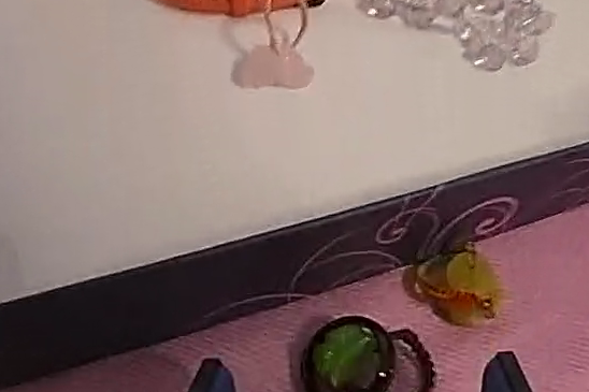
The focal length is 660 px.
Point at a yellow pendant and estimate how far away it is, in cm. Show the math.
Location: (459, 289)
Edge pixels: (440, 255), (472, 327)
Apparent size = sqrt((472 - 440)^2 + (327 - 255)^2) = 79 px
Physical size ≈ 1.9 cm
Distance = focal length * physical size / apparent size = 660 * 1.9 / 79 = 15.9 cm
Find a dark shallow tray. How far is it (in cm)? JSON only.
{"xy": [244, 281], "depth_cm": 13.9}
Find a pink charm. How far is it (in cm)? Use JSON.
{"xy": [273, 54], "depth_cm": 21.2}
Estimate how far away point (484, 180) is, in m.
0.150
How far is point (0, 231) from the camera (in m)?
0.157
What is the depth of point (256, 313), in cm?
15.1
